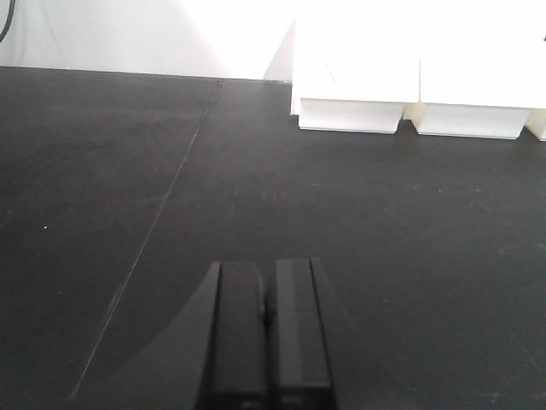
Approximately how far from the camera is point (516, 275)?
34.6 centimetres

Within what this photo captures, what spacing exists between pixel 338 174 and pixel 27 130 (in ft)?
1.281

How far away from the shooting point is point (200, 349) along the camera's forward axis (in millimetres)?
77

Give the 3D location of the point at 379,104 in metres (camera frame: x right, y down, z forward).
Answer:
(0.142, -0.100, 0.526)

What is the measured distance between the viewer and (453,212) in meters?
0.413

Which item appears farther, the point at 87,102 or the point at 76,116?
the point at 87,102

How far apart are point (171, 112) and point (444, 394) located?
18.92 inches

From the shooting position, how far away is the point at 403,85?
53.1 cm

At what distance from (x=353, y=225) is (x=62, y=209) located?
270 millimetres

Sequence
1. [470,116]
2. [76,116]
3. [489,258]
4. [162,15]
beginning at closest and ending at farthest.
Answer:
[489,258] → [470,116] → [76,116] → [162,15]

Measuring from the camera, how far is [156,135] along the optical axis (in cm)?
53.8

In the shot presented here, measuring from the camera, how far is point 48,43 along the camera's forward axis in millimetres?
738

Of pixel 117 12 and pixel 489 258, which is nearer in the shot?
pixel 489 258

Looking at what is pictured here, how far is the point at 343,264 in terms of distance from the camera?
34.6cm

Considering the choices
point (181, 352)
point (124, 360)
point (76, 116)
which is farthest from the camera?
point (76, 116)

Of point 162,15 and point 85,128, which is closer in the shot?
point 85,128

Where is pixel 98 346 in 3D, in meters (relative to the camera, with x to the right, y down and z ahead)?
(-0.106, 0.103, 0.272)

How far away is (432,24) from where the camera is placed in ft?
2.225

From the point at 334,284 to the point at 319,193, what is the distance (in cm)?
12.6

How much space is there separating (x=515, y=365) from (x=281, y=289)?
25.3cm

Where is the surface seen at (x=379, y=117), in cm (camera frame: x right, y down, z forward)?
(14.6, -8.7, 54.1)

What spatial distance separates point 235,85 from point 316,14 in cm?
17.2

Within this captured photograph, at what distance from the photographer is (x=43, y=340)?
0.274m
